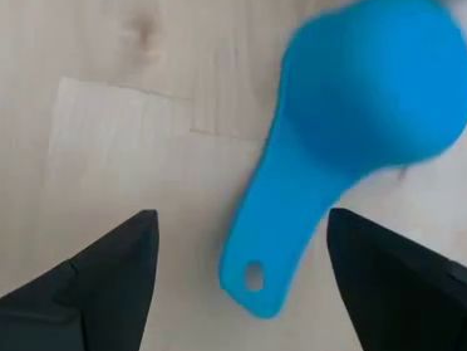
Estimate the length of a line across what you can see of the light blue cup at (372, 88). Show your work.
Real span ≈ 10.9 cm
Endpoints: (232, 225), (449, 14)
Apparent span = √((449 - 232)² + (225 - 14)²) = 303 px
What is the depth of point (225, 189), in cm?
14.7
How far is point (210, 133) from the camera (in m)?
0.147
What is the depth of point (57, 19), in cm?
12.9
